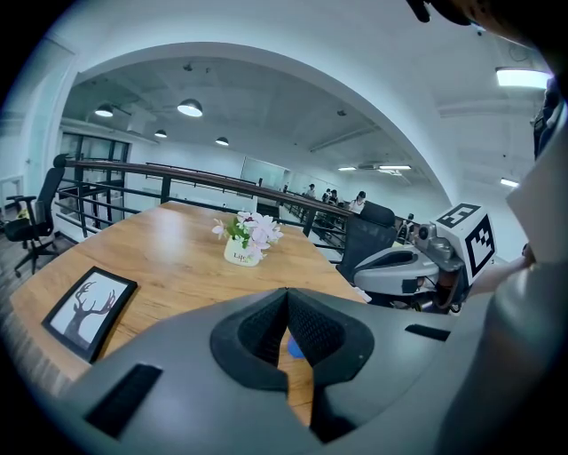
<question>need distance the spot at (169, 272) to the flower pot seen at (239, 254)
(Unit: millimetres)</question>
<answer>My estimate is 211 mm.</answer>
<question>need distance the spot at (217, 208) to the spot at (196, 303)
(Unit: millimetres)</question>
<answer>My estimate is 892 mm.</answer>
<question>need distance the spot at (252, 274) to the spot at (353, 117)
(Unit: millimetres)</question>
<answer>My estimate is 4285 mm.</answer>
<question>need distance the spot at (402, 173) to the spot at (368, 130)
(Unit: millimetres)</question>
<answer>My estimate is 2214 mm.</answer>
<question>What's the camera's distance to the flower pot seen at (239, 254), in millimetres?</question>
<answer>The camera is 415 mm from the flower pot seen at (239, 254).</answer>
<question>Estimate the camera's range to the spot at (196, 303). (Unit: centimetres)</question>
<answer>The camera is 24.2 cm from the spot at (196, 303).</answer>
